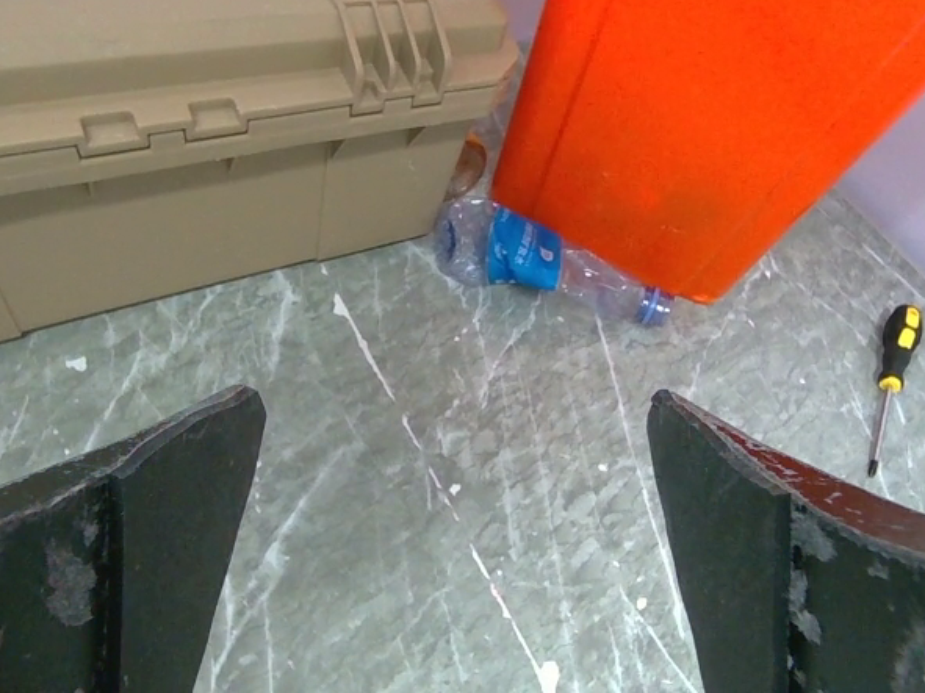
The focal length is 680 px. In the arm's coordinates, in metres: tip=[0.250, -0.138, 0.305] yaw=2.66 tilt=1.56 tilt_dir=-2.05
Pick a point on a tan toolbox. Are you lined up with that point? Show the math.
Tan toolbox: at (102, 149)
Spot straight below the gripper: (336, 669)
Offset right in the image ≈ -0.153 m
Offset up in the image ≈ 0.183 m
Image right, in the arm's axes = (cos(yaw), sin(yaw)) = (cos(2.66), sin(2.66)) = (-0.886, 0.463)
Image up, in the arm's axes = (-sin(yaw), cos(yaw)) = (-0.463, -0.886)
Move = offset right × image right + offset up × image up = -0.153 × (-0.886, 0.463) + 0.183 × (-0.463, -0.886) = (0.051, -0.233) m
Goal = tip + move = (0.250, -0.138) + (0.051, -0.233) = (0.301, -0.371) m
Length of the move = √(0.051² + (-0.233)²) = 0.239 m
Lined up (within 0.02 m)? 0.239 ≥ 0.02, so no
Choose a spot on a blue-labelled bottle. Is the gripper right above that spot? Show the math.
Blue-labelled bottle: at (493, 247)
Spot straight below the gripper: (336, 669)
Offset right in the image ≈ 0.076 m
Offset up in the image ≈ 0.297 m
Image right, in the arm's axes = (cos(yaw), sin(yaw)) = (cos(2.66), sin(2.66)) = (-0.886, 0.463)
Image up, in the arm's axes = (-sin(yaw), cos(yaw)) = (-0.463, -0.886)
Move = offset right × image right + offset up × image up = 0.076 × (-0.886, 0.463) + 0.297 × (-0.463, -0.886) = (-0.205, -0.228) m
Goal = tip + move = (0.250, -0.138) + (-0.205, -0.228) = (0.045, -0.366) m
Length of the move = √((-0.205)² + (-0.228)²) = 0.307 m
Lined up (within 0.02 m)? 0.307 ≥ 0.02, so no
